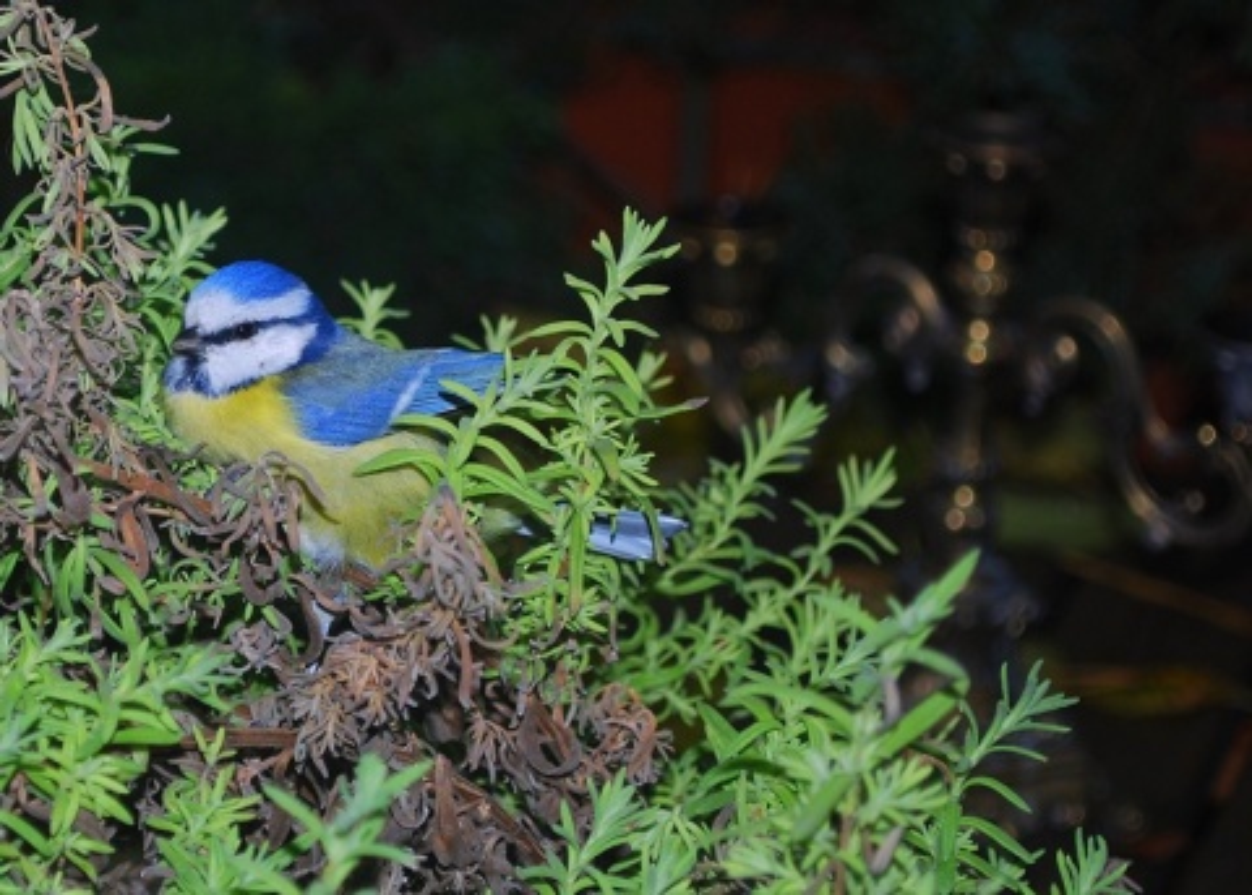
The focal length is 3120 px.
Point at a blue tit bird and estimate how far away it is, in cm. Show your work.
Position in the image: (327, 408)
Opposite edges: (181, 335), (650, 554)
Apparent size = sqrt((650 - 181)^2 + (554 - 335)^2) = 518 px
Real size: about 10.5 cm
Distance from the camera = focal length * real size / apparent size = 3120 * 10.5 / 518 = 63.2 cm
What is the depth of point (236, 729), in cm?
50.3
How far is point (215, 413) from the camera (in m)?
0.661
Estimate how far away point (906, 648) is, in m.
0.452
